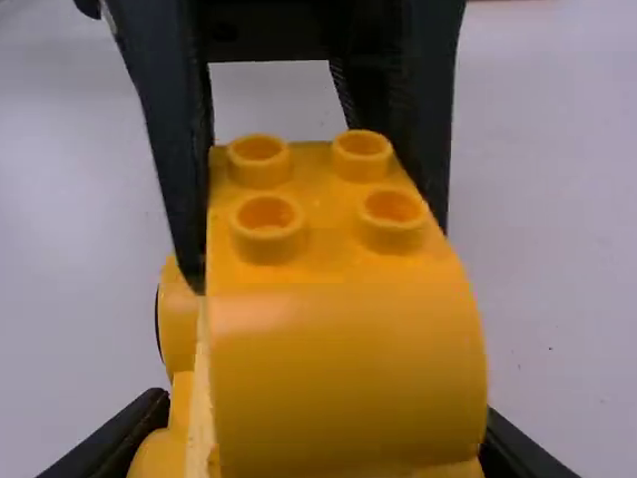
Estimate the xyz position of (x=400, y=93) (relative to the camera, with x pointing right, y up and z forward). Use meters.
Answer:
(0.014, 0.025, 0.076)

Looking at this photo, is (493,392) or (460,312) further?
(493,392)

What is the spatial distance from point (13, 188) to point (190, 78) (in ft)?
0.522

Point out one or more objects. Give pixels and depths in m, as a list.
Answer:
- smooth curved block (341, 382): 0.050 m

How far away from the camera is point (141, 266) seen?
0.145 metres

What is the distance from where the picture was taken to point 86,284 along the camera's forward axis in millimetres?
140

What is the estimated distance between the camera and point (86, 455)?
63 millimetres

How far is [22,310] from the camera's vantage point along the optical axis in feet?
0.434

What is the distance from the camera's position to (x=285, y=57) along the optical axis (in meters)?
0.131

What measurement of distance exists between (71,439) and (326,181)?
0.090 metres

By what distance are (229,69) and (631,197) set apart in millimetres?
219

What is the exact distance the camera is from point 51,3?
388mm

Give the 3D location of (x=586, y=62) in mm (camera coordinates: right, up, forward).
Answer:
(158, 104, 261)

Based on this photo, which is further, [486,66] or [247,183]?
[486,66]

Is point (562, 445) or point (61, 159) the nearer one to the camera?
point (562, 445)

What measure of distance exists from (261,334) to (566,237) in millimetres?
137

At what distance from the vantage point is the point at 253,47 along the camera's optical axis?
12.6 cm

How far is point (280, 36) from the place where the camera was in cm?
12.4
